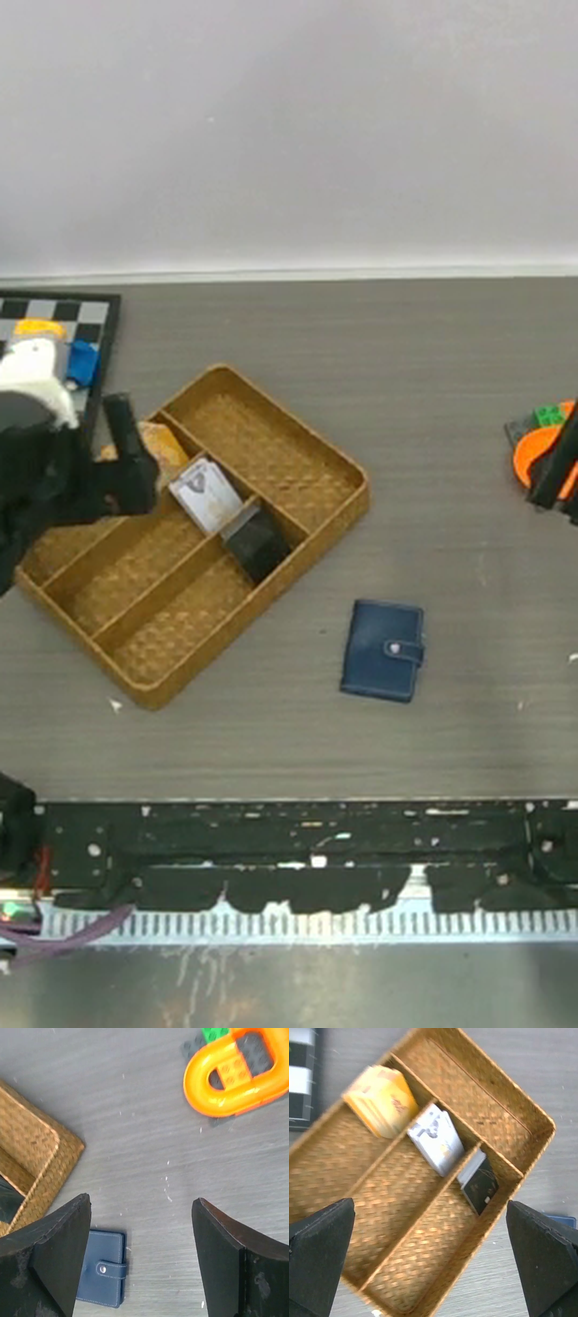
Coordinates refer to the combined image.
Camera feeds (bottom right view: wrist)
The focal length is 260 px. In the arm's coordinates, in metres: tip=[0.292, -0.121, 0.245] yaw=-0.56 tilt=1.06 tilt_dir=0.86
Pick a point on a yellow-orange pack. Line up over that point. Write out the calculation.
Yellow-orange pack: pixel (383, 1100)
Where the gripper would land: (389, 1212)
Offset right in the image ≈ -0.017 m
Offset up in the image ≈ 0.139 m
Image right, in the arm's axes = (cos(yaw), sin(yaw)) = (cos(-0.56), sin(-0.56)) = (0.847, -0.531)
Image up, in the arm's axes = (-sin(yaw), cos(yaw)) = (0.531, 0.847)
Move = offset right × image right + offset up × image up = -0.017 × (0.847, -0.531) + 0.139 × (0.531, 0.847) = (0.059, 0.127) m
Goal = tip + move = (0.292, -0.121) + (0.059, 0.127) = (0.351, 0.006) m
Length of the move = √(0.059² + 0.127²) = 0.140 m
Lined up before moving (within 0.02 m)? 0.140 ≥ 0.02, so no
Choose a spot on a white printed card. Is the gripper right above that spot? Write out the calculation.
White printed card: pixel (438, 1139)
Where the gripper would land: (389, 1212)
Offset right in the image ≈ 0.057 m
Offset up in the image ≈ 0.095 m
Image right, in the arm's axes = (cos(yaw), sin(yaw)) = (cos(-0.56), sin(-0.56)) = (0.847, -0.531)
Image up, in the arm's axes = (-sin(yaw), cos(yaw)) = (0.531, 0.847)
Move = offset right × image right + offset up × image up = 0.057 × (0.847, -0.531) + 0.095 × (0.531, 0.847) = (0.099, 0.050) m
Goal = tip + move = (0.292, -0.121) + (0.099, 0.050) = (0.391, -0.071) m
Length of the move = √(0.099² + 0.050²) = 0.111 m
Lined up (within 0.02 m)? 0.111 ≥ 0.02, so no
